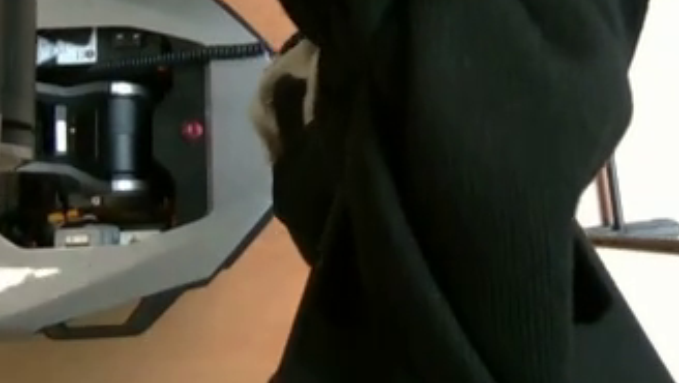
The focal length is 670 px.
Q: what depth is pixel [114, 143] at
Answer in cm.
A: Roughly 105.8 cm.
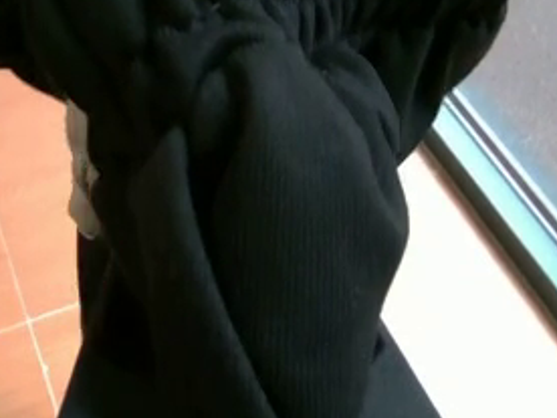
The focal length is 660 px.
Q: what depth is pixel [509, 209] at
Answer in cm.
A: Roughly 143.6 cm.
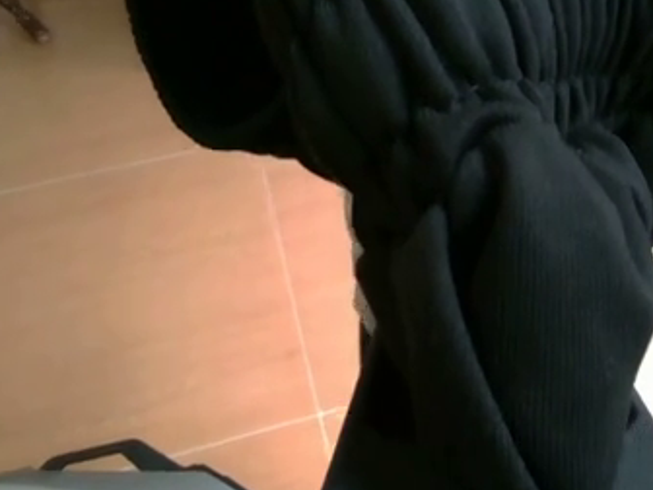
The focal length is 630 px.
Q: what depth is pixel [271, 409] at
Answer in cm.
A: Roughly 129.2 cm.
